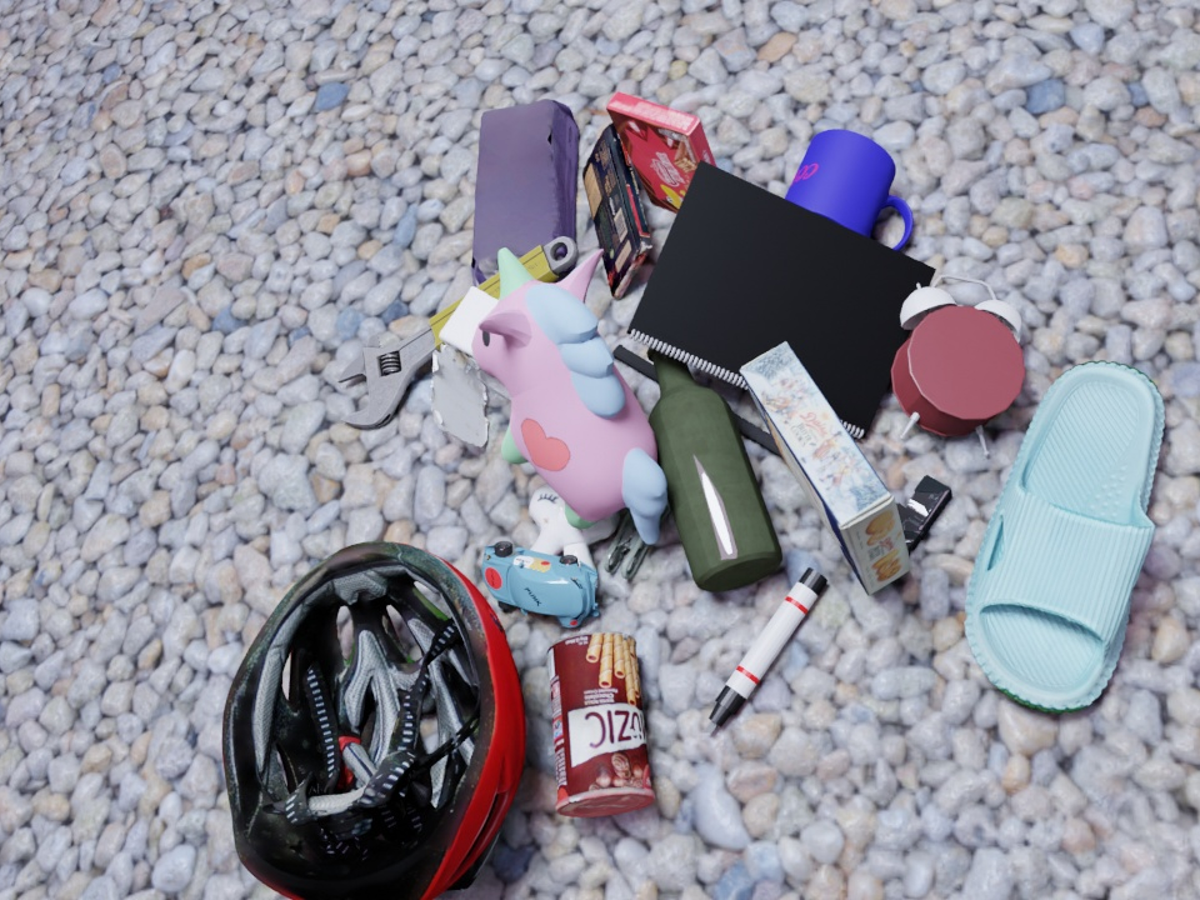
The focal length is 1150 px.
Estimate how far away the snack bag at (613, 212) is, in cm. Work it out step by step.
Opposite edges: (599, 136), (634, 280)
Real size ≈ 13.6 cm
Size in the image = sqrt((634 - 599)^2 + (280 - 136)^2) = 148 px
Distance = focal length * real size / size in the image = 1150 * 13.6 / 148 = 105.7 cm
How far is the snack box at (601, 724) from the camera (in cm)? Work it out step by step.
Opposite edges: (596, 632), (606, 816)
Real size ≈ 13.6 cm
Size in the image = sqrt((606 - 596)^2 + (816 - 632)^2) = 184 px
Distance = focal length * real size / size in the image = 1150 * 13.6 / 184 = 85.0 cm
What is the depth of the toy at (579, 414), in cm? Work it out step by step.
Opposite edges: (505, 248), (585, 526)
Real size ≈ 21.7 cm
Size in the image = sqrt((585 - 505)^2 + (526 - 248)^2) = 289 px
Distance = focal length * real size / size in the image = 1150 * 21.7 / 289 = 86.3 cm
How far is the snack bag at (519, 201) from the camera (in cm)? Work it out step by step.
Opposite edges: (491, 110), (484, 280)
Real size ≈ 16.2 cm
Size in the image = sqrt((491 - 484)^2 + (280 - 110)^2) = 170 px
Distance = focal length * real size / size in the image = 1150 * 16.2 / 170 = 109.6 cm
